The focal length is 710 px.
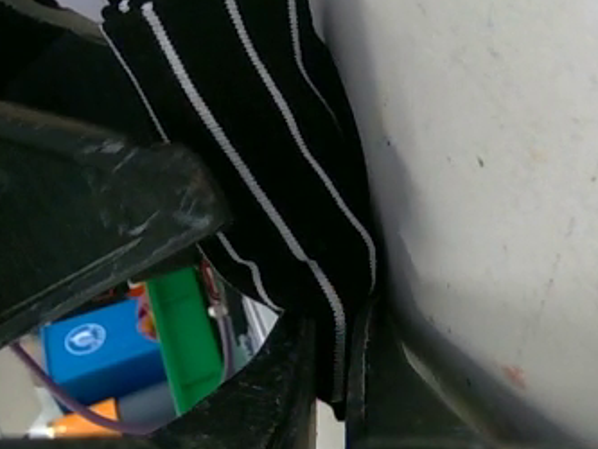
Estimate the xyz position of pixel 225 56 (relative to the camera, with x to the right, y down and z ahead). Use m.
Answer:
(-0.012, -0.028, 0.119)

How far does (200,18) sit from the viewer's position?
0.386 ft

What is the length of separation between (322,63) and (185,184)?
3.5 centimetres

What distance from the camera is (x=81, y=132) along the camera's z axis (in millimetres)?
113

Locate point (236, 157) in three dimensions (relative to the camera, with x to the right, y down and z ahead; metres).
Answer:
(-0.010, -0.011, 0.122)

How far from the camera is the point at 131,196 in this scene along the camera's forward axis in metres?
0.112

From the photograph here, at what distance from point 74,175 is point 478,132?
0.065 meters

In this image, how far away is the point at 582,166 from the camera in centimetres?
6.2

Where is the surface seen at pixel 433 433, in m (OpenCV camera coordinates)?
(0.015, 0.023, 0.077)

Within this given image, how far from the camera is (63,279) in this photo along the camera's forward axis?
12.0 cm

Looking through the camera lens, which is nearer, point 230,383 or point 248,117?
point 230,383

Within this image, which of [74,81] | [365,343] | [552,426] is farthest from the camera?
[74,81]

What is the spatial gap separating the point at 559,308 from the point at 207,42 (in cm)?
7.3

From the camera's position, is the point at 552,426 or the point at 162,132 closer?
the point at 552,426

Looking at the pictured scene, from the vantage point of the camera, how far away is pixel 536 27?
0.063 metres

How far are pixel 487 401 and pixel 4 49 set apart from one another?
0.138 metres

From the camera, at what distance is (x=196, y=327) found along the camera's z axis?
2.936 ft

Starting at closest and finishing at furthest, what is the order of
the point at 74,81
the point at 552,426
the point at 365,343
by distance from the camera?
the point at 552,426 < the point at 365,343 < the point at 74,81

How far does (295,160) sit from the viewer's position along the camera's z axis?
123 mm

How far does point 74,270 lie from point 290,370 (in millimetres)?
42

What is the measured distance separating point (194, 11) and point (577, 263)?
0.077 metres

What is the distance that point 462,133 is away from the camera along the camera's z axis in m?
0.084
